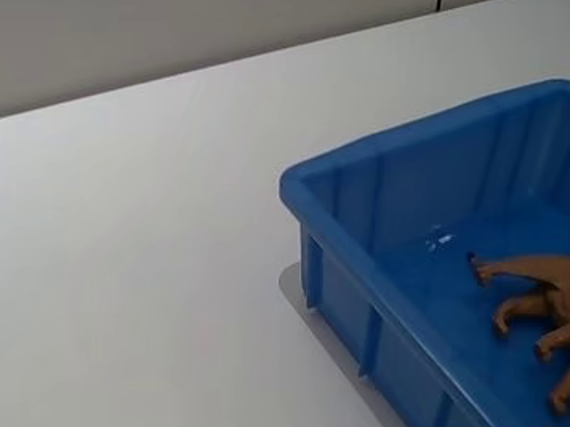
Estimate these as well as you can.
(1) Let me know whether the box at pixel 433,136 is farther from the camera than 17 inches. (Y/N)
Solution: N
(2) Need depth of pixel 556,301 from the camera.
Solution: about 11.1 inches
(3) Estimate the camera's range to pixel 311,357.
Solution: about 11.5 inches
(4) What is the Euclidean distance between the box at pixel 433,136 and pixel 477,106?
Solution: about 1.4 inches
